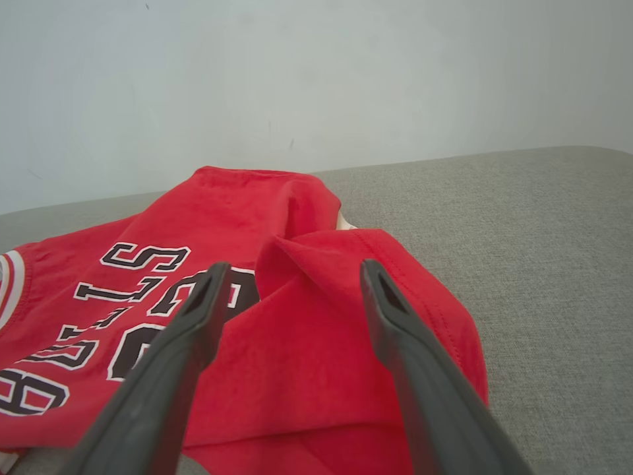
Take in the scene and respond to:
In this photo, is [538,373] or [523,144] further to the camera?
[523,144]

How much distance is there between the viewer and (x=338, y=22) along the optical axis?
18.68 inches

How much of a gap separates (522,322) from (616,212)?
160mm

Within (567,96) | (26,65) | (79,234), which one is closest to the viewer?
(79,234)

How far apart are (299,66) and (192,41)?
0.165m

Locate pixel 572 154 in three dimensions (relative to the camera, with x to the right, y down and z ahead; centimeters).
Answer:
(28.9, -9.3, 37.4)

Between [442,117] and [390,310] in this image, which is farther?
[442,117]

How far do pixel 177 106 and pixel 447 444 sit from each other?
0.615 meters

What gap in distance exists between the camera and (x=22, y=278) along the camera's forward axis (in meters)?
0.245

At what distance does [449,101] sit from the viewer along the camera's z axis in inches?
20.03

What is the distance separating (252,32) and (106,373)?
493mm

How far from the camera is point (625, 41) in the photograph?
1.455 ft

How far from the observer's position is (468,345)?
0.485 ft

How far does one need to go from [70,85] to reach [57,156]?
0.145 metres

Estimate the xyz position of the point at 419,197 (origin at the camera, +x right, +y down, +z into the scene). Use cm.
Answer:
(9.7, -3.7, 31.1)

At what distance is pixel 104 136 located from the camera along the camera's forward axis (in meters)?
0.589

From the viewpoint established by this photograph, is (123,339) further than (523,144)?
No

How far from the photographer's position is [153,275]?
0.785 feet

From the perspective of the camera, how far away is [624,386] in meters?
0.144

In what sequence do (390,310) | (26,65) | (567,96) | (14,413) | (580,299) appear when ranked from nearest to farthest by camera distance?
(390,310) < (14,413) < (580,299) < (567,96) < (26,65)

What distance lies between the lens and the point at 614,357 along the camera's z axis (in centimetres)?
15.6

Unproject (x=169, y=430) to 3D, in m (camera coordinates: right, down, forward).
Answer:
(-0.030, 0.039, 0.061)

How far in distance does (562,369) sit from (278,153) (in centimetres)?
50.5
